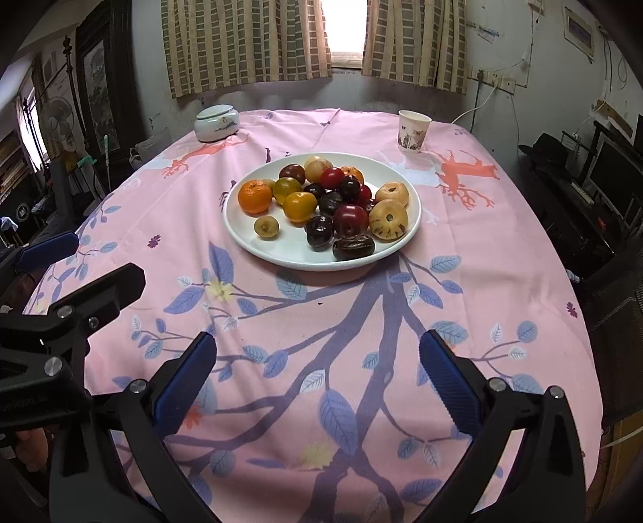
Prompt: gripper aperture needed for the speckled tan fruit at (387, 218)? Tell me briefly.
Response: It's about 44 mm across.

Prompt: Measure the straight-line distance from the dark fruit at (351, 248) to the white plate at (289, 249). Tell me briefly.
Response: 78 mm

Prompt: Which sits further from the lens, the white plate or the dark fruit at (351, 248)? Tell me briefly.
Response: The white plate.

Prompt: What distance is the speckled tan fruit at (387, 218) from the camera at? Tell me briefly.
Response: About 265 mm from the camera.

